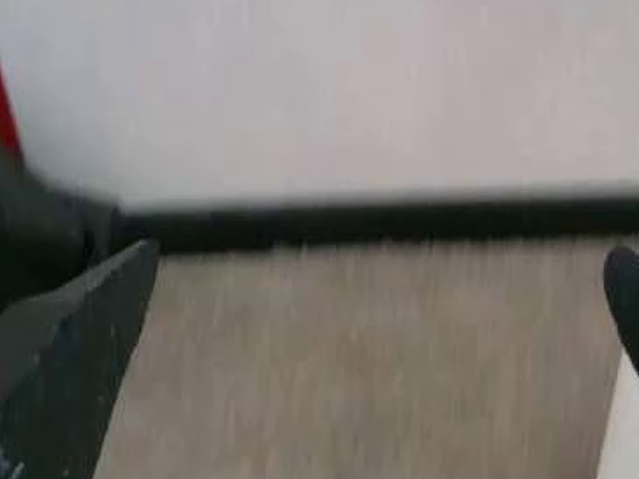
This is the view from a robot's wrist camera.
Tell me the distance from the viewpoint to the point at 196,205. I'd say 64 cm.
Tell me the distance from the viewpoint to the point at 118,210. I'd say 64 cm.
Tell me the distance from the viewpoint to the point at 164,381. I'd say 55 cm.
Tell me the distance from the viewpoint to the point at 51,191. I'd say 59 cm.
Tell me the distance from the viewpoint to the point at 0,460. I'd say 8 cm.
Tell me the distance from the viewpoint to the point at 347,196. I'd say 63 cm.
